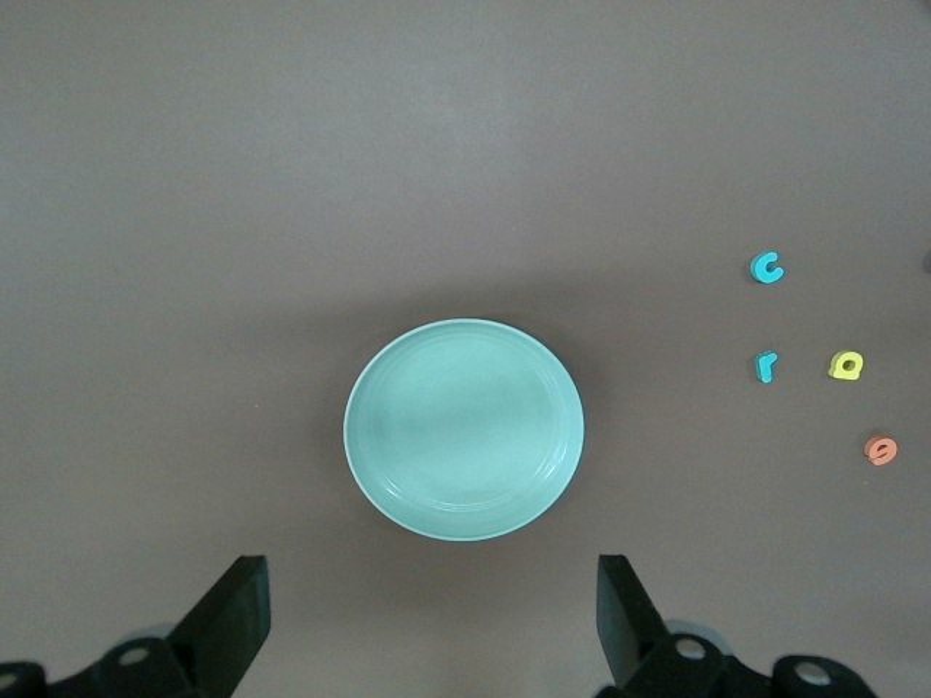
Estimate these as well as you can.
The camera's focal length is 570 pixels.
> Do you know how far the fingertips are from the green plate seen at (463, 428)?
318 mm
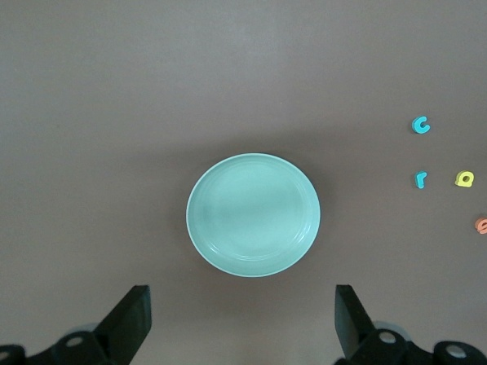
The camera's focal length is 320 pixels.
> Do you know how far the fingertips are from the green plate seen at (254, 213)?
321 mm
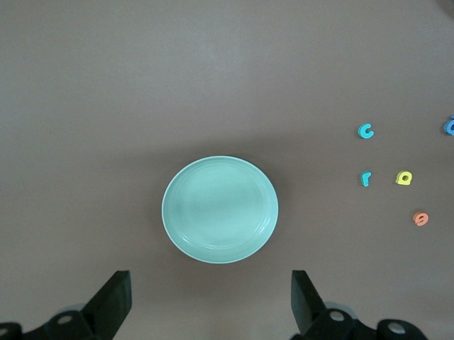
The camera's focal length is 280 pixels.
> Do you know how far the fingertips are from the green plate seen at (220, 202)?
318 mm
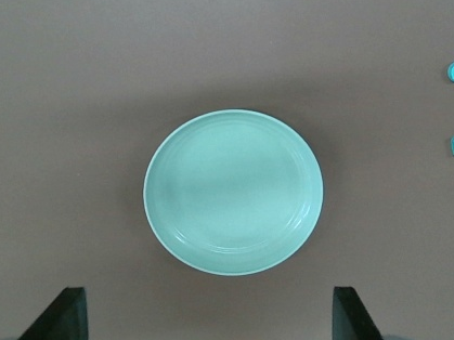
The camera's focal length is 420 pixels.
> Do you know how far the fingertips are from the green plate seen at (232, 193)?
317 mm
